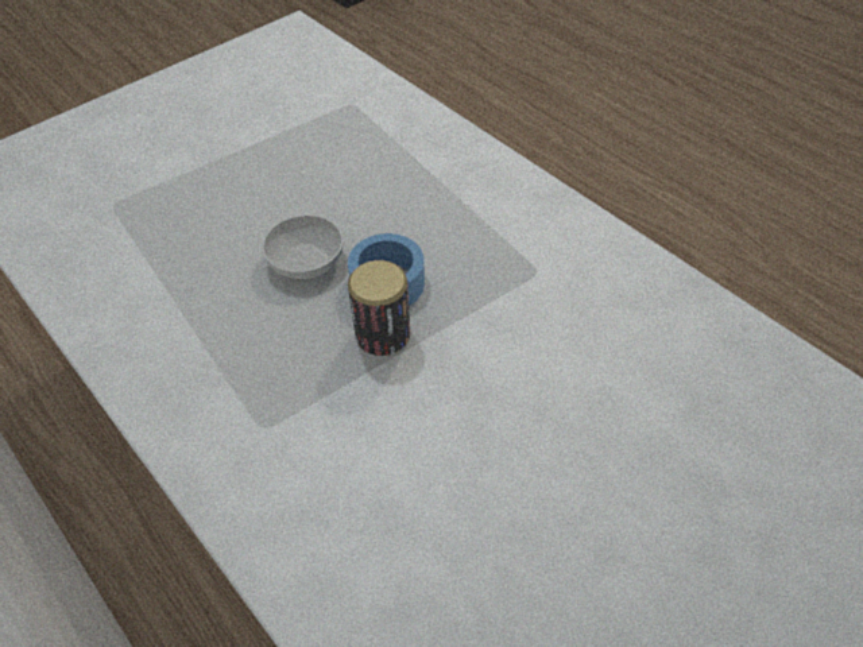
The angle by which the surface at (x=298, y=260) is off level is 0°.
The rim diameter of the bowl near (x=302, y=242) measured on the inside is 0.109 meters.
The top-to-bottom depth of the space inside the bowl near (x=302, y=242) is 0.035 meters.
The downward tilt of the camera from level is 51°.
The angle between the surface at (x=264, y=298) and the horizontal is 0°.
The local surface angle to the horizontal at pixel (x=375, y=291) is 0°.
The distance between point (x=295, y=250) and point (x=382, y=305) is 0.259 meters.
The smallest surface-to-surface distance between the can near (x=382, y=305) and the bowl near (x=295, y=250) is 0.087 meters.
